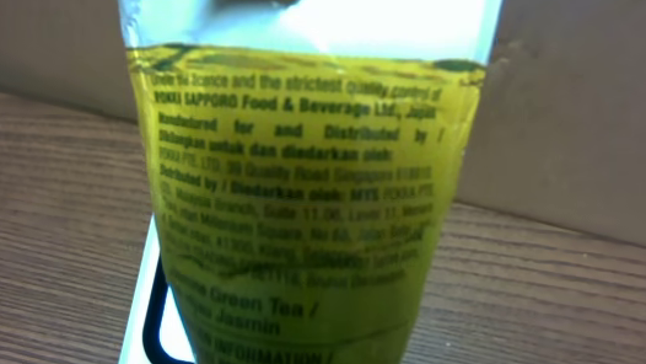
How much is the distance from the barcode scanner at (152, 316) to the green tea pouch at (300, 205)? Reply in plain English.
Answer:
It comes to 12.5 cm.
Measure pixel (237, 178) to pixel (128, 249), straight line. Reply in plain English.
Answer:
About 20.5 cm.
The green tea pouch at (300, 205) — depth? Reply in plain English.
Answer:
6.0 cm.
